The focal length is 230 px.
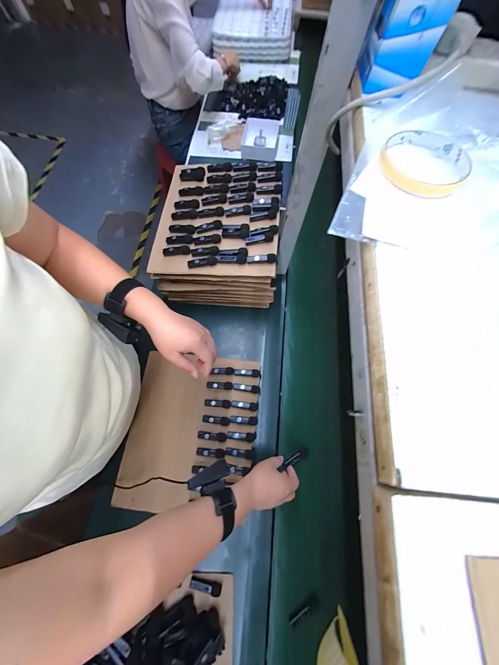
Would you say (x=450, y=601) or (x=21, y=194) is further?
(x=21, y=194)

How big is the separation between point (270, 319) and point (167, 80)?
3.453 ft

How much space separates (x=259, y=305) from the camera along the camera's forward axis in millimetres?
647

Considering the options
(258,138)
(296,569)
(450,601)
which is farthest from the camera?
(258,138)

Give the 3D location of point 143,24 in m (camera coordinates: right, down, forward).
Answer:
(-0.381, -1.108, 0.814)

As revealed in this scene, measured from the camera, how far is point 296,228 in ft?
1.68

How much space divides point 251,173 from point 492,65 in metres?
0.44

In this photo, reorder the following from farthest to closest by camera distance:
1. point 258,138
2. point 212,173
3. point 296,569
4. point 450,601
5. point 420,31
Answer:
point 258,138
point 212,173
point 296,569
point 420,31
point 450,601

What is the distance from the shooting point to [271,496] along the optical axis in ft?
1.29

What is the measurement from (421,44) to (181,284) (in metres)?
0.51

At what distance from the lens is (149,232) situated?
163.4 cm

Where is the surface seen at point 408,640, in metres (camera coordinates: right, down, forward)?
(0.084, 0.162, 0.119)

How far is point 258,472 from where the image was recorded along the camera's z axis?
412mm

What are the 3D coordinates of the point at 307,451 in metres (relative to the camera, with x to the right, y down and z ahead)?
(0.139, 0.285, 0.540)

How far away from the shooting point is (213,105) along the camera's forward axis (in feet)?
3.11

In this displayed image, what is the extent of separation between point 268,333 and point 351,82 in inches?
18.86

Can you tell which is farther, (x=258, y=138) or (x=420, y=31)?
(x=258, y=138)

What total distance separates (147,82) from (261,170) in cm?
83.4

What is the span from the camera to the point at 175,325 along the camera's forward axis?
1.171ft

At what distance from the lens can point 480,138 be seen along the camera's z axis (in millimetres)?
222

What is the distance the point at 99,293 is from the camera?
35.0cm

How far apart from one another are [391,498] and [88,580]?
29.1cm

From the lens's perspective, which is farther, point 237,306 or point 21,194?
point 237,306
